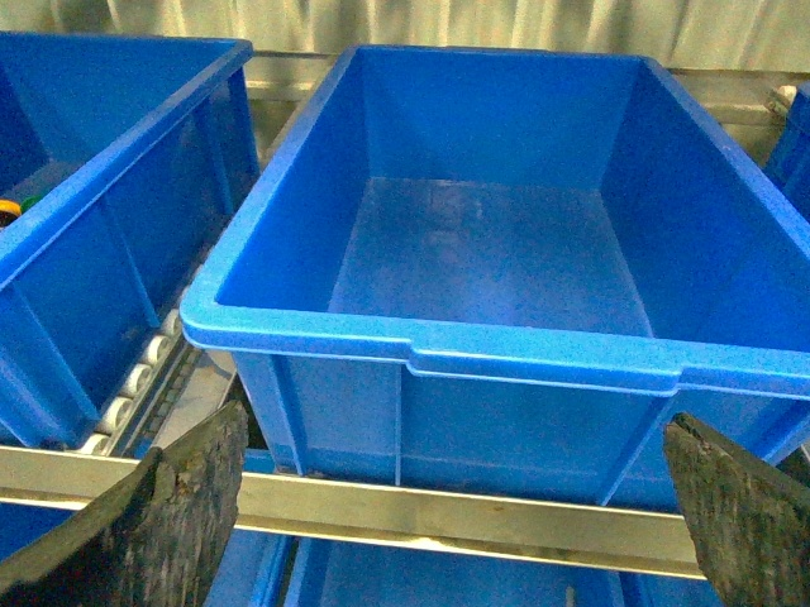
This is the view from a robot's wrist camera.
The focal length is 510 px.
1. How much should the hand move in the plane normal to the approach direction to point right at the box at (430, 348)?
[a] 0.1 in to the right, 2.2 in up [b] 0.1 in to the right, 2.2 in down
b
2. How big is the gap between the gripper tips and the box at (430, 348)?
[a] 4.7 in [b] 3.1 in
a
